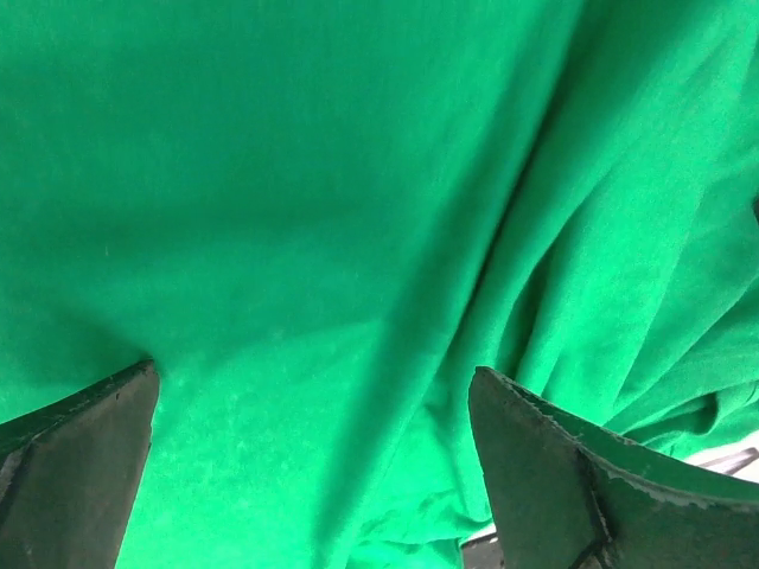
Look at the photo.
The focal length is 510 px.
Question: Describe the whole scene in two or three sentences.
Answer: A large piece of bright green cloth fills most of the view, smooth on the left and gathered into folds on the right. Two dark gripper fingers reach in from the bottom corners. A little of a pale surface with dark marks or gaps shows at the lower right.

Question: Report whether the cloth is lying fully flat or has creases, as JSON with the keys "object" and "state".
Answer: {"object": "cloth", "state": "creased"}

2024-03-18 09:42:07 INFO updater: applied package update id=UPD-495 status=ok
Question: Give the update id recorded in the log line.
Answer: UPD-495

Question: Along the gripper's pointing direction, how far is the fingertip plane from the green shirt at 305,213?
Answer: 0.018 m

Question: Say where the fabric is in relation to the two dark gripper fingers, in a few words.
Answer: Beneath and between the fingers

